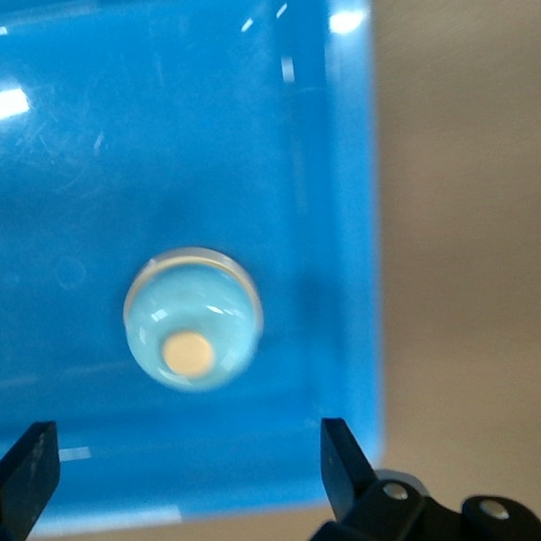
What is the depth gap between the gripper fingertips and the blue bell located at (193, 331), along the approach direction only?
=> 2.0 centimeters
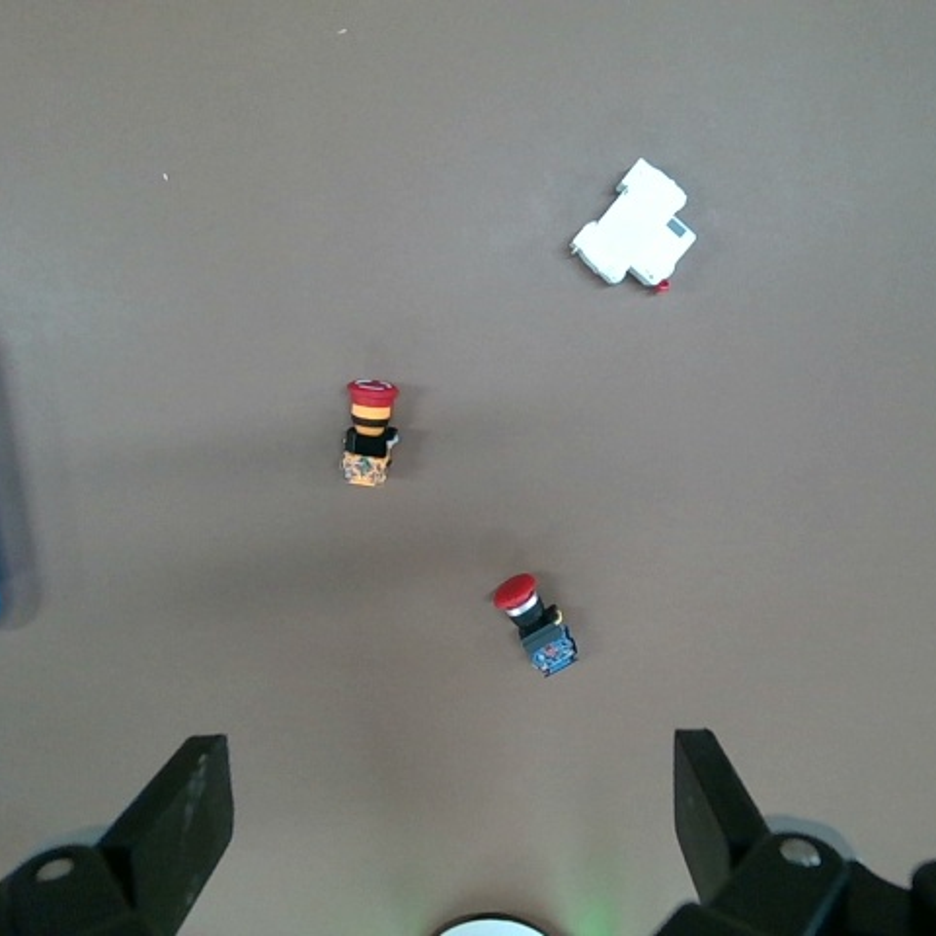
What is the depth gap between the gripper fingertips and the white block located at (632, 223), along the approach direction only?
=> 38.5 centimeters
